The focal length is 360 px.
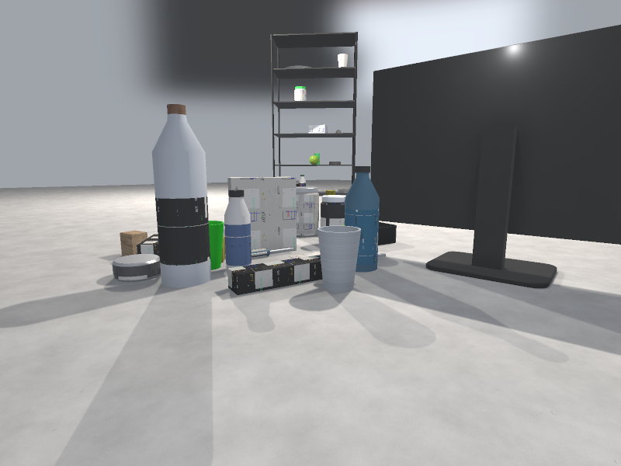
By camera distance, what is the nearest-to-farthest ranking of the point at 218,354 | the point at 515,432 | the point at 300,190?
the point at 515,432 < the point at 218,354 < the point at 300,190

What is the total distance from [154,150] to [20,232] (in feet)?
2.984

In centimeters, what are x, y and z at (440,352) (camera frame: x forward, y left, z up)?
(40.9, -14.6, -13.5)

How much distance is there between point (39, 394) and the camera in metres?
0.334

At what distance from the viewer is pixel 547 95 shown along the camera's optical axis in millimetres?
646

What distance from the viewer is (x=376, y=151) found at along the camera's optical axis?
0.869 meters

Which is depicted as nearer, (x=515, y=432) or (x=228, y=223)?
(x=515, y=432)

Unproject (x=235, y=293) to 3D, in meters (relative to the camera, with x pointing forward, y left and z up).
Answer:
(0.601, 0.124, -0.099)

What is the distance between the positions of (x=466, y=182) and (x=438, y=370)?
0.490 m

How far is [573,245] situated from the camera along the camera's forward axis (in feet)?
3.212

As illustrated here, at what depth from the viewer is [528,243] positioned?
1010mm

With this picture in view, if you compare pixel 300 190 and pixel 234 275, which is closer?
pixel 234 275

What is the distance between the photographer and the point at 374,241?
2.386ft

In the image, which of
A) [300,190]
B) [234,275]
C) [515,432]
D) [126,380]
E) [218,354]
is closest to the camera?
[515,432]

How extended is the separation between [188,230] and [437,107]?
22.13 inches

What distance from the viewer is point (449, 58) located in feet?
2.425

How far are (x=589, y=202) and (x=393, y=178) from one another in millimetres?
373

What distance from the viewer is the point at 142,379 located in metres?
0.358

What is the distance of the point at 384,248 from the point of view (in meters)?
0.942

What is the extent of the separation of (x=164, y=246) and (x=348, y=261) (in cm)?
31.6

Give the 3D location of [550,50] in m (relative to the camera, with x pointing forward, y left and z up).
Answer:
(0.634, -0.419, 0.319)

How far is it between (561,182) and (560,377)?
424 mm
